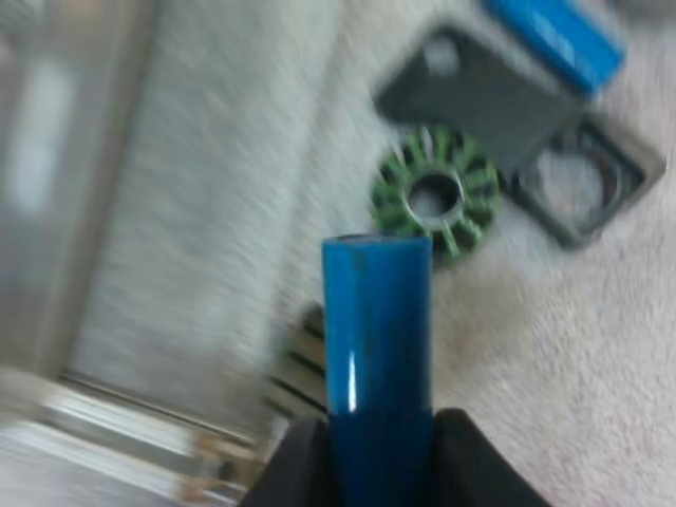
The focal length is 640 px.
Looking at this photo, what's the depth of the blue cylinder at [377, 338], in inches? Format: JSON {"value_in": 3.1}
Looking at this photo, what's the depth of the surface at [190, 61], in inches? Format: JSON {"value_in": 9.2}
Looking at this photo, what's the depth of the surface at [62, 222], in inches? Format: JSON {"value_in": 8.3}
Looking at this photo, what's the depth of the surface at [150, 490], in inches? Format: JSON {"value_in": 8.7}
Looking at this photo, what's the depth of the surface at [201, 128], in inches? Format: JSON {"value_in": 9.2}
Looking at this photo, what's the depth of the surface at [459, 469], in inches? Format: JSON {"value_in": 2.8}
